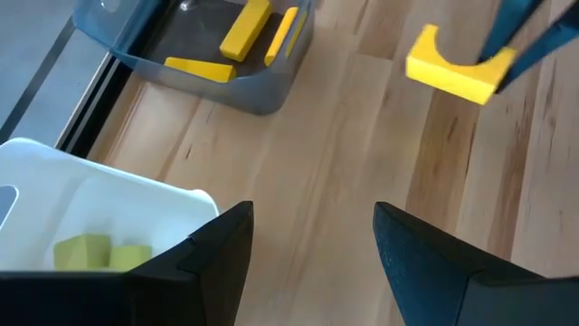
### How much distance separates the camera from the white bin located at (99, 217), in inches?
That's 11.0 in.

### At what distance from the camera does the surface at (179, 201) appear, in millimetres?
268 mm or so.

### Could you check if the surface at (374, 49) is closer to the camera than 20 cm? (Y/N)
N

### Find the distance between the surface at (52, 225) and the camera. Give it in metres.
Looks like 0.277 m.

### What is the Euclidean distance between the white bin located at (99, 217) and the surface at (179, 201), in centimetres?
I'd say 8.4 cm.

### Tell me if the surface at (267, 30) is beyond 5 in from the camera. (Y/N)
Y

